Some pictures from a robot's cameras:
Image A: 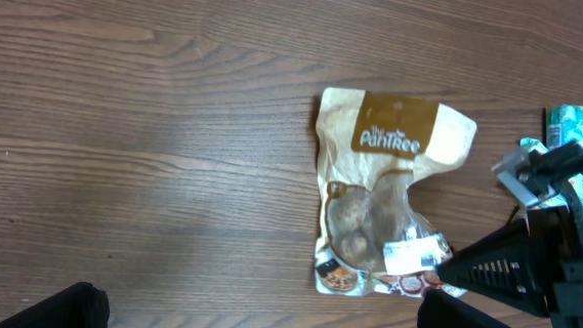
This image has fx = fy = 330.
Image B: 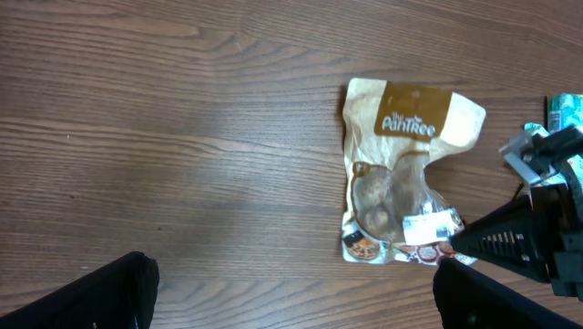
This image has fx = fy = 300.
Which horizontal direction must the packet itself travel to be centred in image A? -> left
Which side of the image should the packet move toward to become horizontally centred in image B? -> left
